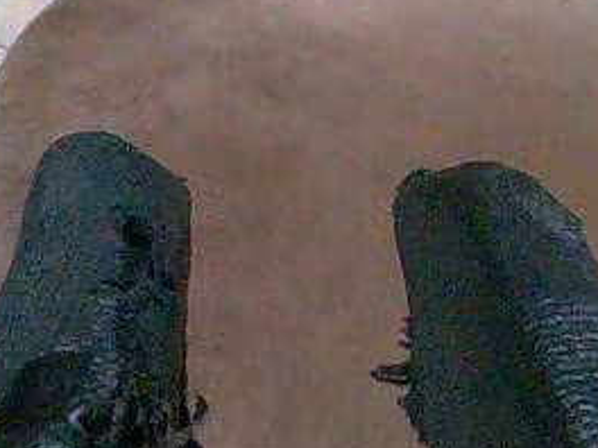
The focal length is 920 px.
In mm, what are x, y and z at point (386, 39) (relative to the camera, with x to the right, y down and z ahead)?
(50, -106, 523)

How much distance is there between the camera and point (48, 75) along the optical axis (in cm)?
50.1

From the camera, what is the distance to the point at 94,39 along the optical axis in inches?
20.46

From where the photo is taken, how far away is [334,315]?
0.377m

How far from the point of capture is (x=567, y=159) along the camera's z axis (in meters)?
0.459

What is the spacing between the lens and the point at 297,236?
40.3cm

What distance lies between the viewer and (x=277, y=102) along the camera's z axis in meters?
0.463

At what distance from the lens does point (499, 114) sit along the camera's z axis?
480 mm

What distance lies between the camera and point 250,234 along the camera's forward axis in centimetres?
40.3

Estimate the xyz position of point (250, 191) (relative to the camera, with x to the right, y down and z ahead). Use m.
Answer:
(-0.022, -0.015, 0.420)

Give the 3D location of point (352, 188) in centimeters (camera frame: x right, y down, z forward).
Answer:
(2.4, -1.7, 42.3)

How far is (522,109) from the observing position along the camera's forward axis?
486mm
